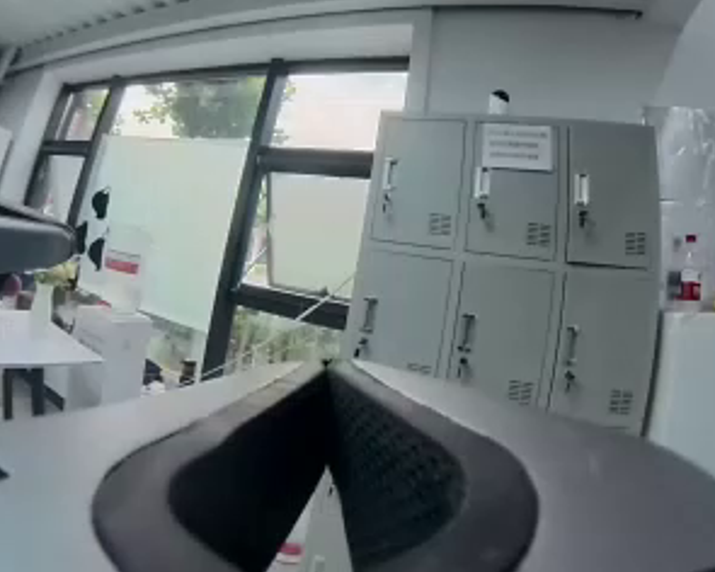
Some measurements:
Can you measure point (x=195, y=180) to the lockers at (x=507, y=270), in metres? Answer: 2.06 meters
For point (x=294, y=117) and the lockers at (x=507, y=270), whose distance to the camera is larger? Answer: Point (x=294, y=117)
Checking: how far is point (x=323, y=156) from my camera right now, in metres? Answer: 1.98 meters
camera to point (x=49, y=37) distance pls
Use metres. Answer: 2.40 meters
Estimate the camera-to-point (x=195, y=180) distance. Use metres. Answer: 2.26 meters
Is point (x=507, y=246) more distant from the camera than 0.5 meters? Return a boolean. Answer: True
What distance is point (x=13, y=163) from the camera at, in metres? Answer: 2.58 meters
